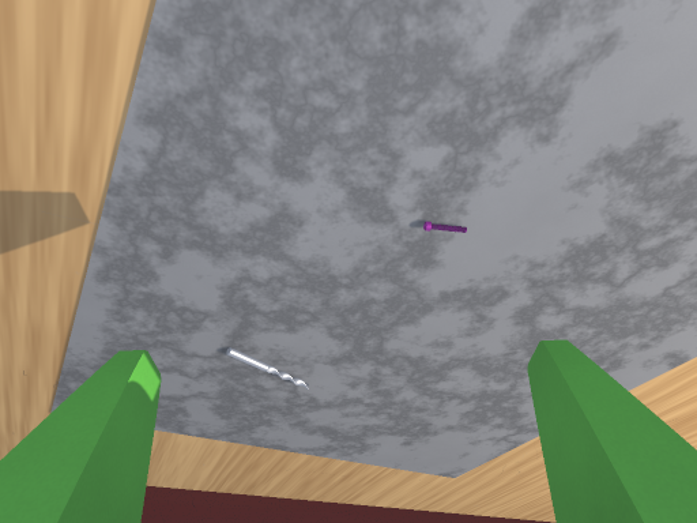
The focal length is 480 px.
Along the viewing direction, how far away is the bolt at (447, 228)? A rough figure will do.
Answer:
23 cm.
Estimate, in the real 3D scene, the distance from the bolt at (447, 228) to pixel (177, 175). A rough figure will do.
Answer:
12 cm.
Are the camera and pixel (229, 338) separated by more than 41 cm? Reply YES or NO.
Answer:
NO.
